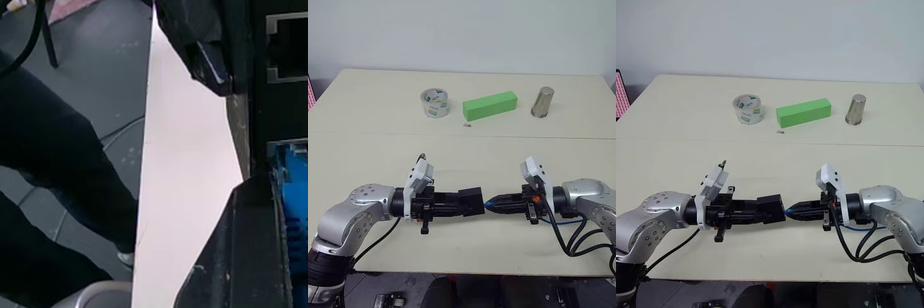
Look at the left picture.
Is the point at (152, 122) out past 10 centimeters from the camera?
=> yes
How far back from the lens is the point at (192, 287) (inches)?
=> I'd say 2.7 inches.
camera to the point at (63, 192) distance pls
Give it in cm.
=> Looks like 94.8 centimeters.
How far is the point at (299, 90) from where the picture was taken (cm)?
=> Close to 9.4 centimeters.
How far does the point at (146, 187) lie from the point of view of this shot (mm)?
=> The depth is 272 millimeters.
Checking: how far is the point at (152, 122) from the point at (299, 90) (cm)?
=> Estimated: 20.9 centimeters.
